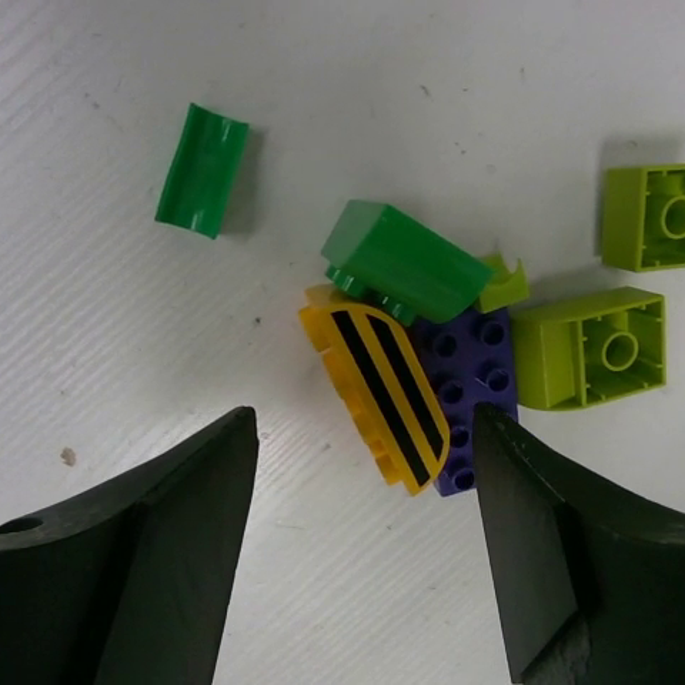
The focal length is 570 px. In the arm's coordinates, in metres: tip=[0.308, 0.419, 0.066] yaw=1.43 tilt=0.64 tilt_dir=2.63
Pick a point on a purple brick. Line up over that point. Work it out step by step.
Purple brick: pixel (464, 353)
Where the gripper would land: (360, 413)
Gap right in the picture ≈ 0.039 m
Gap up in the picture ≈ 0.008 m
Picture right, in the arm's axes = (cos(yaw), sin(yaw)) = (cos(1.43), sin(1.43)) = (0.140, 0.990)
Picture up, in the arm's axes = (-sin(yaw), cos(yaw)) = (-0.990, 0.140)
Move = gap right × picture right + gap up × picture up = 0.039 × (0.140, 0.990) + 0.008 × (-0.990, 0.140) = (-0.002, 0.040) m
New position = tip + move = (0.308, 0.419) + (-0.002, 0.040) = (0.306, 0.459) m
Distance to move = √((-0.002)² + 0.040²) = 0.040 m
Already lined up (within 0.02 m)? 0.040 ≥ 0.02, so no
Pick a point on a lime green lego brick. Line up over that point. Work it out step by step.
Lime green lego brick: pixel (664, 213)
Where the gripper would land: (360, 413)
Gap right in the picture ≈ 0.098 m
Gap up in the picture ≈ 0.050 m
Picture right, in the arm's axes = (cos(yaw), sin(yaw)) = (cos(1.43), sin(1.43)) = (0.140, 0.990)
Picture up, in the arm's axes = (-sin(yaw), cos(yaw)) = (-0.990, 0.140)
Move = gap right × picture right + gap up × picture up = 0.098 × (0.140, 0.990) + 0.050 × (-0.990, 0.140) = (-0.036, 0.104) m
New position = tip + move = (0.308, 0.419) + (-0.036, 0.104) = (0.272, 0.523) m
Distance to move = √((-0.036)² + 0.104²) = 0.110 m
Already lined up (within 0.02 m)? 0.110 ≥ 0.02, so no
